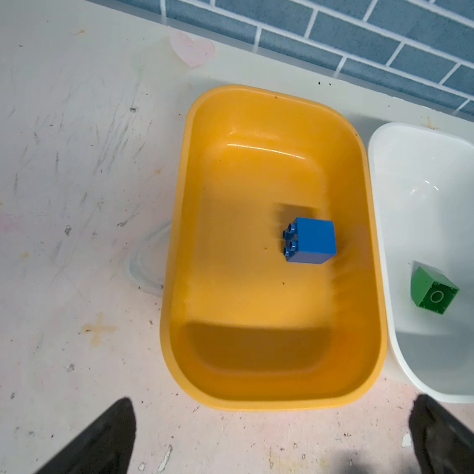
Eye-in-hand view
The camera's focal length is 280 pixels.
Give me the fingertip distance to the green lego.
25.6 centimetres.

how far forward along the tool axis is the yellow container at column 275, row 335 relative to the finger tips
13.3 centimetres.

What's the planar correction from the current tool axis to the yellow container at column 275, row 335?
0.5 centimetres to the right / 9.5 centimetres down.

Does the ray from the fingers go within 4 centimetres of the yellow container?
No.

